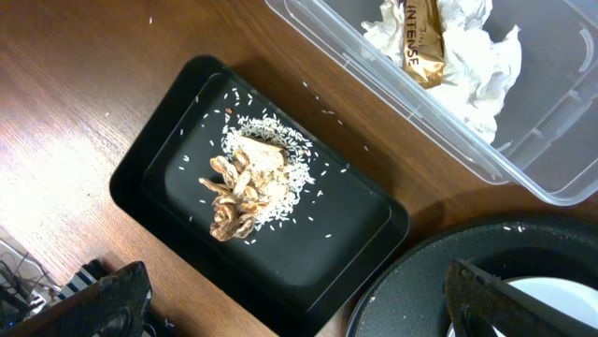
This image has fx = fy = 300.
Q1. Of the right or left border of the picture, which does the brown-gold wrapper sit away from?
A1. left

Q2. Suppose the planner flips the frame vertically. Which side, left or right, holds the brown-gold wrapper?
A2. right

